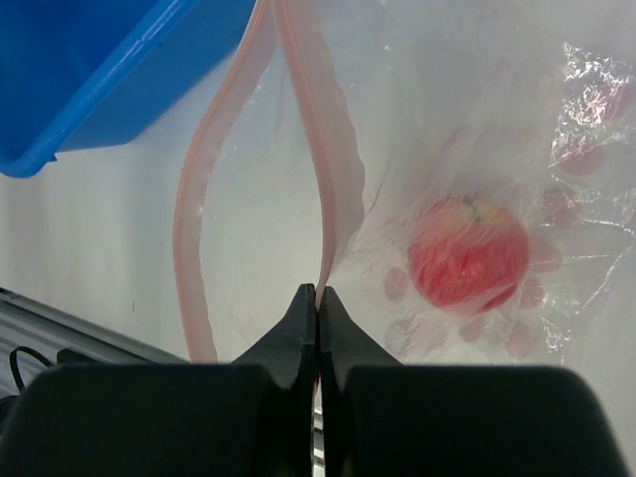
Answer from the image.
depth from camera for point <416, 162>
[A] 61 centimeters [B] 18 centimeters [C] 33 centimeters [D] 10 centimeters
-> C
What depth does the camera see point <273, 362> at?
[A] 4 centimeters [B] 1 centimeter [C] 8 centimeters [D] 2 centimeters
-> C
Does point <263, 243> lie farther from the camera than point <546, 232>?
[A] Yes [B] No
-> A
How far into the scene is point <617, 75>, counting from the camera?
[A] 40 centimeters [B] 28 centimeters [C] 59 centimeters [D] 86 centimeters
-> B
Need depth of point <104, 40> from the camera.
[A] 6 centimeters [B] 44 centimeters [C] 11 centimeters [D] 22 centimeters
-> B
